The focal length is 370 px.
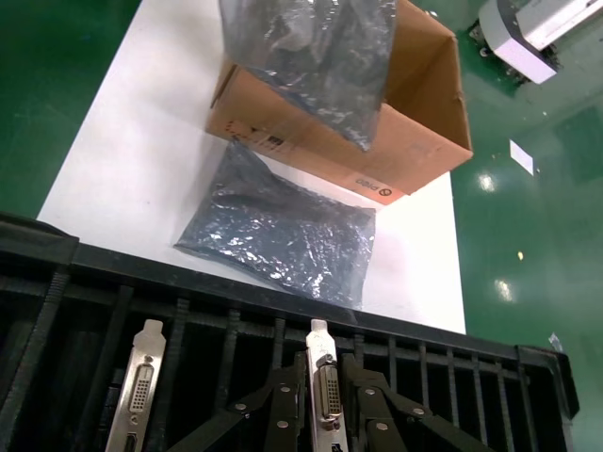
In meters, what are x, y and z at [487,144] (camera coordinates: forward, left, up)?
(2.428, -1.218, 0.555)

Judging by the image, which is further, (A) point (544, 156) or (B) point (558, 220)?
(A) point (544, 156)

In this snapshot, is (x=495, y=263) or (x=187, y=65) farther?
(x=495, y=263)

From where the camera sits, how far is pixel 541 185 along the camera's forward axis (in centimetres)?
262.7

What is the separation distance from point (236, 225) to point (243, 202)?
34 millimetres

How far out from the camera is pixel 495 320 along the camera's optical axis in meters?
1.842

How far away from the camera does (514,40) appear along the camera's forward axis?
101.71 inches

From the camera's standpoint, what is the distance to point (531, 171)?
103.38 inches

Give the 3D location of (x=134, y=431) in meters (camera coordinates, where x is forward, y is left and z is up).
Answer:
(0.205, 0.095, -0.114)

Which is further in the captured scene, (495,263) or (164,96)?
(495,263)

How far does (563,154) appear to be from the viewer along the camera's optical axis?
3.046 m

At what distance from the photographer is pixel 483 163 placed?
2309 millimetres

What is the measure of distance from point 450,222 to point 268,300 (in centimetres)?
50.6

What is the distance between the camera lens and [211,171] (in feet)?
1.525

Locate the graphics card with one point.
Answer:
(325, 395)

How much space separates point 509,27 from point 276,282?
3.050 meters

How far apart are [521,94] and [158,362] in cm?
359.8

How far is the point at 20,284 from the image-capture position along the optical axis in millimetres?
239
